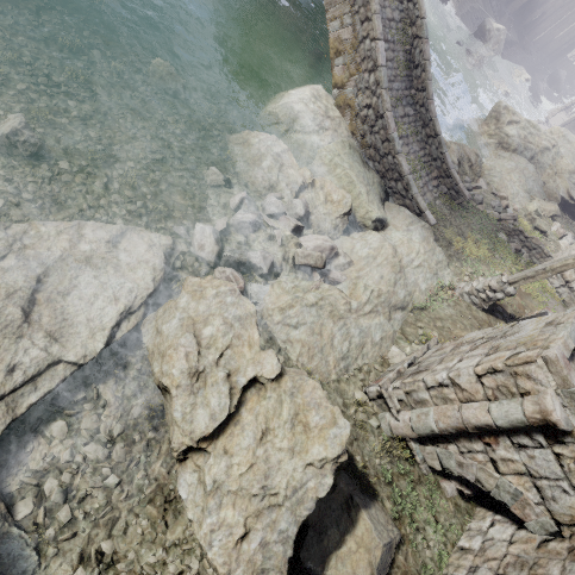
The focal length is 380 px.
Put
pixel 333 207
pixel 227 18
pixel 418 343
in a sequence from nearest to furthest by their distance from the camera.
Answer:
1. pixel 418 343
2. pixel 333 207
3. pixel 227 18

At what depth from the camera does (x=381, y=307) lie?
9885 millimetres

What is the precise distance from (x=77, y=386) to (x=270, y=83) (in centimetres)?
1206

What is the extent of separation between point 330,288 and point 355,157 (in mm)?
5645

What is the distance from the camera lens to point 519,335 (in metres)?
6.83

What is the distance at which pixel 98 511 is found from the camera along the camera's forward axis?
5.13 m

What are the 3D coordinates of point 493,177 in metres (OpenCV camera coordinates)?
(10.38, -5.58, 19.12)

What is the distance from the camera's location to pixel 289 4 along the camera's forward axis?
56.8 ft

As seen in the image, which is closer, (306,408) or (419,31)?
(306,408)

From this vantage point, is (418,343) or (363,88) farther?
(363,88)

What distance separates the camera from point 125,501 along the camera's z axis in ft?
17.5

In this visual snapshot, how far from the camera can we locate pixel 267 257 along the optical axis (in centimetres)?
874

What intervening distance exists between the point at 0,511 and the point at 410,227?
11.5 m

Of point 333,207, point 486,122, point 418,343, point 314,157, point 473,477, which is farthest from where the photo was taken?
point 486,122

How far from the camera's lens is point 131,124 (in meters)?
9.16

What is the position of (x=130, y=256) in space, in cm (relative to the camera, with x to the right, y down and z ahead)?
(-293, -59, 700)

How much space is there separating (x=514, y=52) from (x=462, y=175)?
217 feet

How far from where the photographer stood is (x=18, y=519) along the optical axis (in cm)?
470

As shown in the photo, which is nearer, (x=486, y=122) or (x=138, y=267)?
(x=138, y=267)

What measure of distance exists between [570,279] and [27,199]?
17.2m

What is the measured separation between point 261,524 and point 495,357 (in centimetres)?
440

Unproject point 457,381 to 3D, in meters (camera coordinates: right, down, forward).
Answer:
(2.86, 1.56, 6.62)

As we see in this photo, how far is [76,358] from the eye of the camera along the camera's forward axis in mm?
5599
